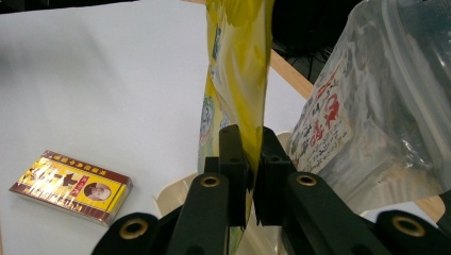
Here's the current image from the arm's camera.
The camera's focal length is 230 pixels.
Question: How long is the box seen at (63, 183) at its longest point, in millimetres?
Answer: 123 mm.

Question: 30 mm wide hole, the box seen at (63, 183) pass or not
(yes/no)
Answer: No.

